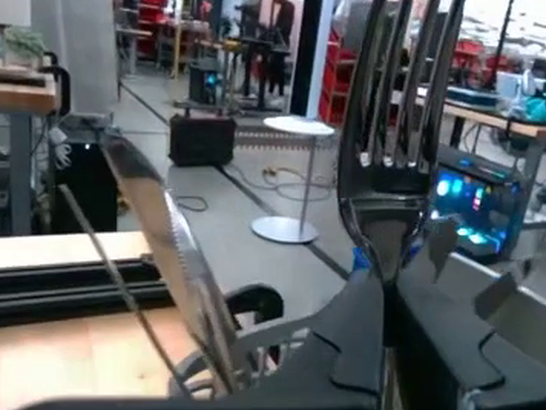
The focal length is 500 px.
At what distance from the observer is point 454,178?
9.707 feet

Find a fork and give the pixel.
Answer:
(387, 220)

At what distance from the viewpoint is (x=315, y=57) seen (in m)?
2.645

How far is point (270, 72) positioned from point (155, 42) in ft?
3.976

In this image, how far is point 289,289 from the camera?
234.0cm

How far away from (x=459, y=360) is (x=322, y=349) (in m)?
0.019

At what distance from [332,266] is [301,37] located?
1.213 metres

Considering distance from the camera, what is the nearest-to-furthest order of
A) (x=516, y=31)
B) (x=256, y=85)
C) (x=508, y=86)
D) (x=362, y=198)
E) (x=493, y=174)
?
1. (x=362, y=198)
2. (x=493, y=174)
3. (x=508, y=86)
4. (x=516, y=31)
5. (x=256, y=85)

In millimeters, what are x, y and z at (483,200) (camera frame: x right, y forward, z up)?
(1253, 2817, 28)

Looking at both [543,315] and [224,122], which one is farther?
[224,122]

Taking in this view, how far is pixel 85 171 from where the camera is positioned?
79.71 inches

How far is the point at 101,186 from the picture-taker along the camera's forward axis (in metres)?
2.069

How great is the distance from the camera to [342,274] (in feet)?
8.323

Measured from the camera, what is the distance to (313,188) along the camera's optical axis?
394.3 cm

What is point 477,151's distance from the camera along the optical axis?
341.0 centimetres

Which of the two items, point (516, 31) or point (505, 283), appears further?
point (516, 31)

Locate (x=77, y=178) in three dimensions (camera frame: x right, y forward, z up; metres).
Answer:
(-0.742, 2.022, 0.099)
